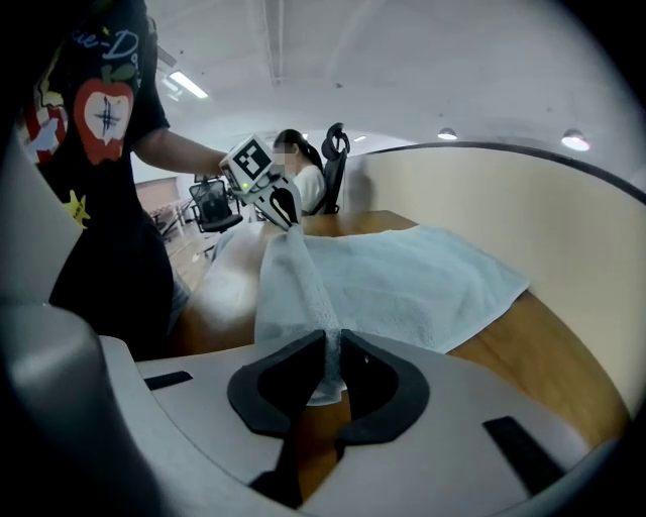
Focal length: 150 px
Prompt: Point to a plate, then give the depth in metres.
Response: I don't see the plate anywhere in the frame.

Prompt: How far into the scene is the spot at pixel (317, 115), counting from the camera? No need to be exact.
Response: 2.7 meters

Prompt: How far is the office chair at (332, 151) from the spot at pixel (278, 131)? No need to be exact.
Response: 3.5 meters

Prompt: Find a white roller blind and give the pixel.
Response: I can't find the white roller blind in this picture.

